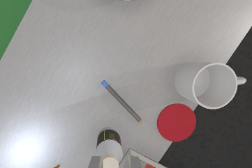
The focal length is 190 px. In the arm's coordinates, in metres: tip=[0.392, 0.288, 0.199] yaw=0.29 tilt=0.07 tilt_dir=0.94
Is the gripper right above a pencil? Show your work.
Pencil: at (122, 102)
Where the gripper would land: (109, 94)
Gap right in the picture: about 0.027 m
Gap up in the picture: about -0.014 m
Picture right, in the arm's axes = (cos(yaw), sin(yaw)) = (cos(0.29), sin(0.29)) = (0.958, 0.286)
Picture up, in the arm's axes = (-sin(yaw), cos(yaw)) = (-0.286, 0.958)
Move = gap right * picture right + gap up * picture up = 0.027 * (0.958, 0.286) + (-0.014) * (-0.286, 0.958) = (0.030, -0.006) m
Target = tip + move = (0.392, 0.288) + (0.030, -0.006) = (0.422, 0.282) m
Distance to move = sqrt(0.030^2 + (-0.006)^2) = 0.031 m
Lined up (within 0.02 m)? 0.031 >= 0.02, so no
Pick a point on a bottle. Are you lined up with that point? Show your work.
Bottle: at (109, 149)
Where the gripper would land: (109, 94)
Gap right in the picture: about 0.000 m
Gap up in the picture: about -0.079 m
Picture right, in the arm's axes = (cos(yaw), sin(yaw)) = (cos(0.29), sin(0.29)) = (0.958, 0.286)
Picture up, in the arm's axes = (-sin(yaw), cos(yaw)) = (-0.286, 0.958)
Move = gap right * picture right + gap up * picture up = 0.000 * (0.958, 0.286) + (-0.079) * (-0.286, 0.958) = (0.023, -0.076) m
Target = tip + move = (0.392, 0.288) + (0.023, -0.076) = (0.415, 0.212) m
Distance to move = sqrt(0.023^2 + (-0.076)^2) = 0.079 m
Lined up (within 0.02 m)? 0.079 >= 0.02, so no
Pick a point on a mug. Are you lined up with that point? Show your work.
Mug: at (207, 84)
Where the gripper would land: (109, 94)
Gap right in the picture: about 0.212 m
Gap up in the picture: about 0.025 m
Picture right, in the arm's axes = (cos(yaw), sin(yaw)) = (cos(0.29), sin(0.29)) = (0.958, 0.286)
Picture up, in the arm's axes = (-sin(yaw), cos(yaw)) = (-0.286, 0.958)
Move = gap right * picture right + gap up * picture up = 0.212 * (0.958, 0.286) + 0.025 * (-0.286, 0.958) = (0.196, 0.085) m
Target = tip + move = (0.392, 0.288) + (0.196, 0.085) = (0.588, 0.373) m
Distance to move = sqrt(0.196^2 + 0.085^2) = 0.214 m
Lined up (within 0.02 m)? 0.214 >= 0.02, so no
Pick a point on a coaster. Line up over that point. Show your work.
Coaster: at (176, 122)
Where the gripper would land: (109, 94)
Gap right in the picture: about 0.148 m
Gap up in the picture: about -0.062 m
Picture right, in the arm's axes = (cos(yaw), sin(yaw)) = (cos(0.29), sin(0.29)) = (0.958, 0.286)
Picture up, in the arm's axes = (-sin(yaw), cos(yaw)) = (-0.286, 0.958)
Move = gap right * picture right + gap up * picture up = 0.148 * (0.958, 0.286) + (-0.062) * (-0.286, 0.958) = (0.160, -0.017) m
Target = tip + move = (0.392, 0.288) + (0.160, -0.017) = (0.552, 0.271) m
Distance to move = sqrt(0.160^2 + (-0.017)^2) = 0.161 m
Already lined up (within 0.02 m)? 0.161 >= 0.02, so no
